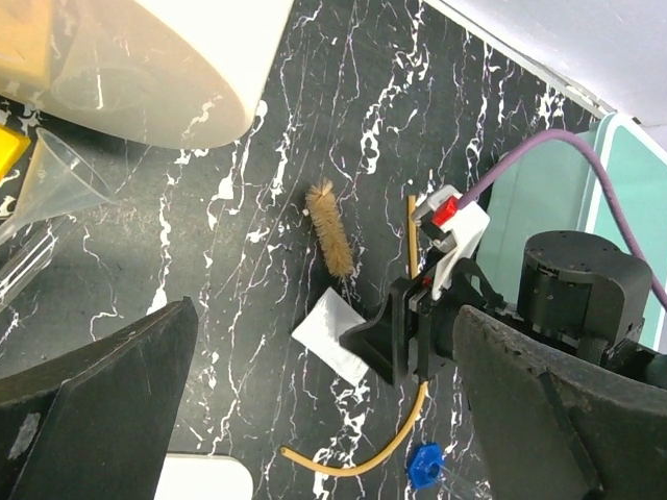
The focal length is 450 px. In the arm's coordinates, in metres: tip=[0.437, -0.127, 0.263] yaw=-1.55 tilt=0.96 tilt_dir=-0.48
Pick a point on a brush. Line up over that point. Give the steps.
Brush: pixel (319, 197)
Going straight down, the gripper lands at: (148, 259)
Error right in the image ≈ 0.141 m
Error up in the image ≈ 0.051 m
Image right, in the arm's axes = (cos(yaw), sin(yaw)) = (cos(-1.55), sin(-1.55)) = (0.021, -1.000)
Image up, in the arm's axes = (-sin(yaw), cos(yaw)) = (1.000, 0.021)
Move = error right · image right + error up · image up = 0.141 · (0.021, -1.000) + 0.051 · (1.000, 0.021) = (0.054, -0.140) m
Target = tip + move = (0.437, -0.127) + (0.054, -0.140) = (0.491, -0.267) m
Distance to move = √(0.054² + (-0.140)²) = 0.150 m
Lined up to begin with (within 0.02 m)? 0.150 ≥ 0.02, so no
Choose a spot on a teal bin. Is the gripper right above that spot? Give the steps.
Teal bin: pixel (546, 198)
Going straight down, the gripper lands at: (148, 259)
Error right in the image ≈ 0.385 m
Error up in the image ≈ 0.055 m
Image right, in the arm's axes = (cos(yaw), sin(yaw)) = (cos(-1.55), sin(-1.55)) = (0.021, -1.000)
Image up, in the arm's axes = (-sin(yaw), cos(yaw)) = (1.000, 0.021)
Move = error right · image right + error up · image up = 0.385 · (0.021, -1.000) + 0.055 · (1.000, 0.021) = (0.063, -0.384) m
Target = tip + move = (0.437, -0.127) + (0.063, -0.384) = (0.500, -0.511) m
Distance to move = √(0.063² + (-0.384)²) = 0.389 m
Lined up (within 0.02 m)? 0.389 ≥ 0.02, so no
